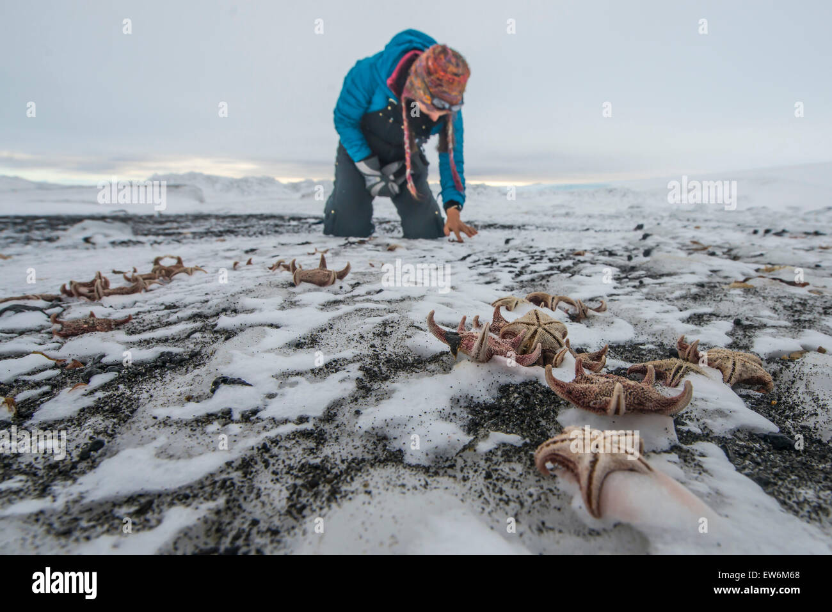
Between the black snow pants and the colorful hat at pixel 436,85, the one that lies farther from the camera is the black snow pants.
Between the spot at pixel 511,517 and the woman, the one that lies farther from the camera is the woman.
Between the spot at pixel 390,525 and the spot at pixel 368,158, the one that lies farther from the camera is the spot at pixel 368,158.
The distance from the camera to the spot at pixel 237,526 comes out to 0.61 metres.
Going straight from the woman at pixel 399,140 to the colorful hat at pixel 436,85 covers 0.39 metres.
